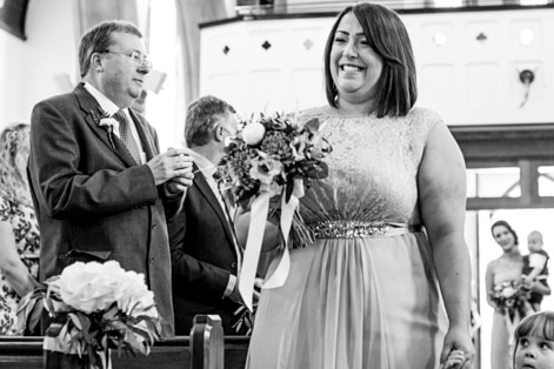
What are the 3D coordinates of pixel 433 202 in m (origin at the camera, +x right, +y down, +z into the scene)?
(0.43, 0.05, 3.27)

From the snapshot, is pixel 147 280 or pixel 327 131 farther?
pixel 147 280

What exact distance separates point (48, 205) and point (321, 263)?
1.14 metres

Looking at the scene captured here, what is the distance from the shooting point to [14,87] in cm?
1738

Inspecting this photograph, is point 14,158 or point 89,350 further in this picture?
point 14,158

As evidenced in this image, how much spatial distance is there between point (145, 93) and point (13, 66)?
13414mm

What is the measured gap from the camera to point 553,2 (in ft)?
47.5

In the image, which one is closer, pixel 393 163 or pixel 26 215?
pixel 393 163

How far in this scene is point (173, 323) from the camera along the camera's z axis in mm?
4236

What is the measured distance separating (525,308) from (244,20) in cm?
573

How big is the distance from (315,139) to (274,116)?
0.13 m

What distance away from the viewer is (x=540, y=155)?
1459cm

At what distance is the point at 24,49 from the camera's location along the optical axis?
58.1ft

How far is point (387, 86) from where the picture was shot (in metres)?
3.31

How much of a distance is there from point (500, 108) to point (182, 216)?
10395mm

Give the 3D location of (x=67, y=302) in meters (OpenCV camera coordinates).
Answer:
(-0.49, 0.28, 2.88)

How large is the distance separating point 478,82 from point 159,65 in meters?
4.06

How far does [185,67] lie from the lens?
16.0m

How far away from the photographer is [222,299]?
15.3 ft

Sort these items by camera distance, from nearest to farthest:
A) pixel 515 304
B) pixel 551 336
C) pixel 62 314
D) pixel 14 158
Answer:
pixel 62 314, pixel 551 336, pixel 14 158, pixel 515 304

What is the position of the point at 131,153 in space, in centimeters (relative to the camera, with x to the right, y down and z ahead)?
(-51, -11, 420)

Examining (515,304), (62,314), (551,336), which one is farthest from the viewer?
(515,304)

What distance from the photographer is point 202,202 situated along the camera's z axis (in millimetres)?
4734
